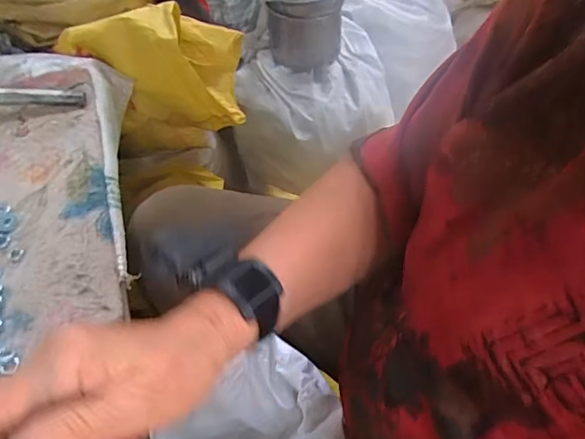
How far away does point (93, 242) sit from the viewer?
1.346ft

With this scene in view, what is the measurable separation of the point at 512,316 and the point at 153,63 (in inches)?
21.87

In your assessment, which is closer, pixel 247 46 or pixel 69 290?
pixel 69 290

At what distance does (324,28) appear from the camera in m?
0.842

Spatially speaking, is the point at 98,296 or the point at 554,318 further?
the point at 98,296

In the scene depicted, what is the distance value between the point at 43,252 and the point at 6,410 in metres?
0.233

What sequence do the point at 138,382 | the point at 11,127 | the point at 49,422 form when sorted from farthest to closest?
the point at 11,127, the point at 138,382, the point at 49,422

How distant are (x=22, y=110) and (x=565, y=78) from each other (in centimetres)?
55.1

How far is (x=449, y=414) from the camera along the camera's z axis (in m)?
0.242

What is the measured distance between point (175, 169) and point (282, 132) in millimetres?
198

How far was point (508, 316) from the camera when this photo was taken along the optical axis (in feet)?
0.699

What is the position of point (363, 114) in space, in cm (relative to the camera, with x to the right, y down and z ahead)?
(12.8, -18.5, 85.0)

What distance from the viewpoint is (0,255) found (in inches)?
16.40

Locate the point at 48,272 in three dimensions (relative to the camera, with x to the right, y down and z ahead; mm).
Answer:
(-204, 46, 398)

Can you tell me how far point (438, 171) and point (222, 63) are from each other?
59.3cm

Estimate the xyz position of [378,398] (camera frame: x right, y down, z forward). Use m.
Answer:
(0.059, 0.124, 0.316)

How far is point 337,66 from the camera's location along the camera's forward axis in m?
0.887

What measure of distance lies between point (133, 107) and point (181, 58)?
0.450 feet

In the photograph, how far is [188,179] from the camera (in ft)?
2.639

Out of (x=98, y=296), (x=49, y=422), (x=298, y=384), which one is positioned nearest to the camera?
(x=49, y=422)

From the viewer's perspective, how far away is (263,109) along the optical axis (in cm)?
84.8

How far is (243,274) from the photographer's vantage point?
11.66 inches
